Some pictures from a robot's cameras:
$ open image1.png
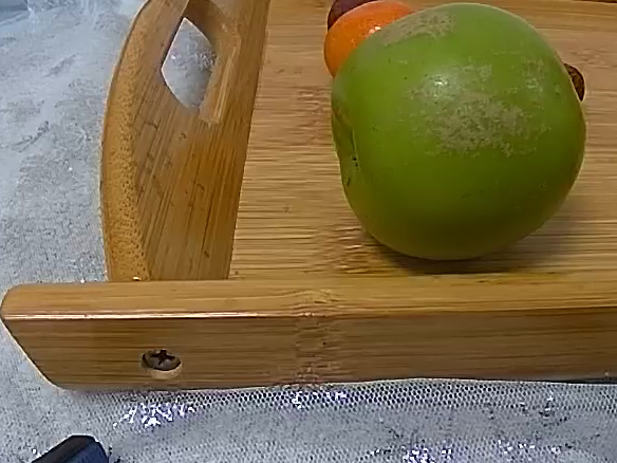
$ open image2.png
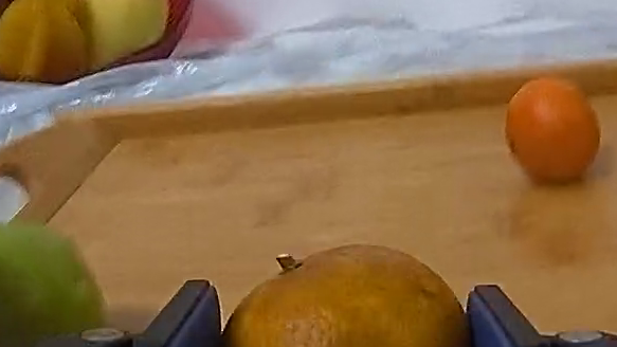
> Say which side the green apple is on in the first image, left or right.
right
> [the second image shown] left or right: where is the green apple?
left
